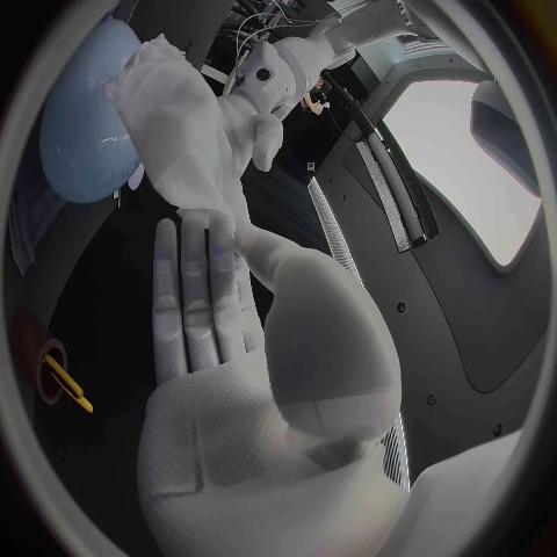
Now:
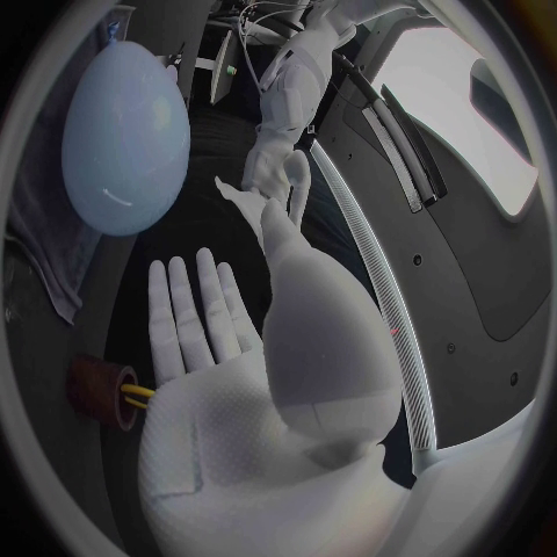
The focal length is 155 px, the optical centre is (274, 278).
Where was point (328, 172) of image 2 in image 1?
[323, 212]
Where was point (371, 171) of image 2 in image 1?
[364, 215]
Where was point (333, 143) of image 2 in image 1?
[330, 183]
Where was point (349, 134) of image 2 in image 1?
[347, 177]
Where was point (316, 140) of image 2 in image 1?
[314, 178]
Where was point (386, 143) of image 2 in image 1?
[378, 178]
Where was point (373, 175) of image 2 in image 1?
[364, 220]
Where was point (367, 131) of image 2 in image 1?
[364, 176]
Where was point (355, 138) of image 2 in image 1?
[352, 182]
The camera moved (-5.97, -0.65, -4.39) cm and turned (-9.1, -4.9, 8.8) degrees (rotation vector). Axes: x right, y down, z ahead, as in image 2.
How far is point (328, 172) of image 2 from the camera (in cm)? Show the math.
Same point in image 1: (323, 212)
Lens distortion: too large to triangulate
Depth ≈ 200.4 cm
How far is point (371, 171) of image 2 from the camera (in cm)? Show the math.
Same point in image 1: (364, 215)
Lens distortion: too large to triangulate
Depth ≈ 140.7 cm
